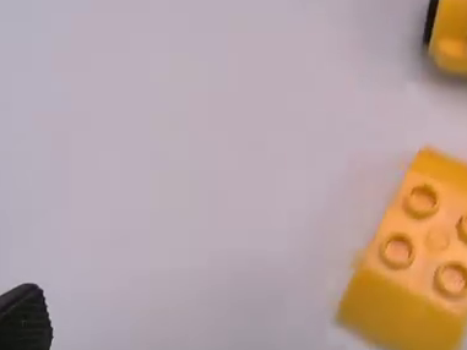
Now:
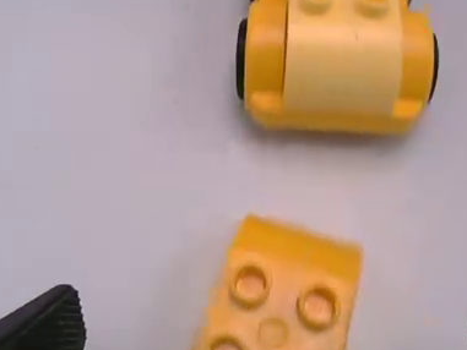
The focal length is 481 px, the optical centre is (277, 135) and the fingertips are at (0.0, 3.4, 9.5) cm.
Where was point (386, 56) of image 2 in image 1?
out of view
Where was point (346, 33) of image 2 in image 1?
out of view
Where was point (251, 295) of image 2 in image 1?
[422, 208]
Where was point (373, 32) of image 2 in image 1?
out of view
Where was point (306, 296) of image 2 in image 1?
out of view
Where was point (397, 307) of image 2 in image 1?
out of view
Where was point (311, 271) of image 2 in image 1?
out of view
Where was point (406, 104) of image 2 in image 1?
out of view
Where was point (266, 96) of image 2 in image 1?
[452, 43]
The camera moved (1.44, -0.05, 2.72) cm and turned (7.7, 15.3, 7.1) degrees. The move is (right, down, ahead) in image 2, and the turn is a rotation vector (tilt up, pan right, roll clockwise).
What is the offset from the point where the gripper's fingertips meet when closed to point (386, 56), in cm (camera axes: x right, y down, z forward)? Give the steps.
In image 1: out of view, so can't triangulate
Estimated depth: about 13.5 cm
Right of the camera = (x - centre x) * depth / focal length = (386 - 277) * 13.5 / 481 = 3.1 cm
Down from the camera = (y - centre y) * depth / focal length = (56 - 135) * 13.5 / 481 = -2.2 cm
Offset = (right, down, depth) - fingertips = (3.1, -2.2, 13.5) - (0.0, 3.4, 9.5) = (3.1, -5.6, 4.0) cm
Between the fingers? no
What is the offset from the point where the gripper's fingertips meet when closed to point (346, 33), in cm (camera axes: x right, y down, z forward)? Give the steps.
In image 1: out of view, so can't triangulate
Estimated depth: about 13.4 cm
Right of the camera = (x - centre x) * depth / focal length = (346 - 277) * 13.4 / 481 = 1.9 cm
Down from the camera = (y - centre y) * depth / focal length = (33 - 135) * 13.4 / 481 = -2.8 cm
Offset = (right, down, depth) - fingertips = (1.9, -2.8, 13.4) - (0.0, 3.4, 9.5) = (1.9, -6.2, 3.9) cm
Between the fingers? no
